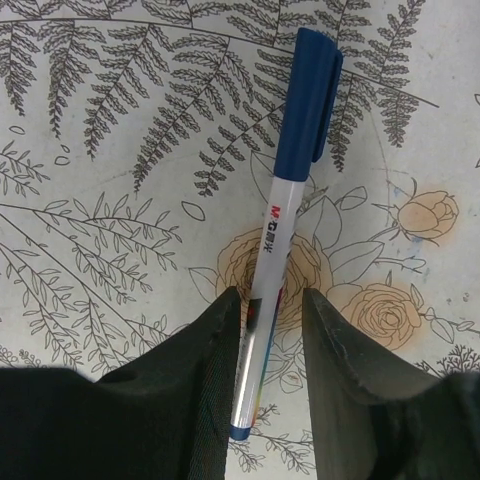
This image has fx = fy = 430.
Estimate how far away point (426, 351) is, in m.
0.156
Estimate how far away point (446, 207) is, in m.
0.139
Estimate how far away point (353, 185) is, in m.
0.139
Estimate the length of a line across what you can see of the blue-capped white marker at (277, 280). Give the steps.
True size ≈ 13.7 cm
Edges: (249, 434), (322, 34)
Size in the image = sqrt((322 - 249)^2 + (434 - 34)^2) = 407 px
